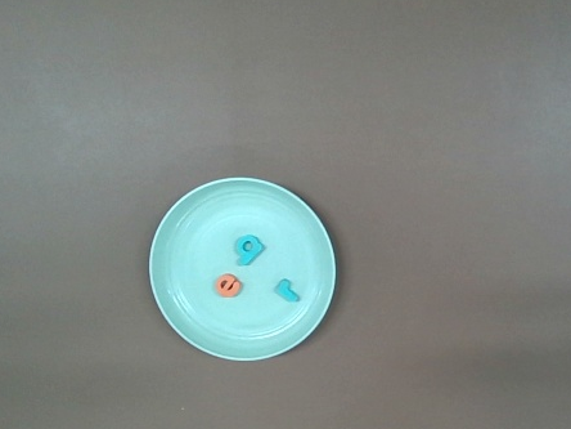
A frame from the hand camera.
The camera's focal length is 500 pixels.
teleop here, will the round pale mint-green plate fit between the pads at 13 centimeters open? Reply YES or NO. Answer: NO.
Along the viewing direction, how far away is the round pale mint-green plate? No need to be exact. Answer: 56 centimeters or so.
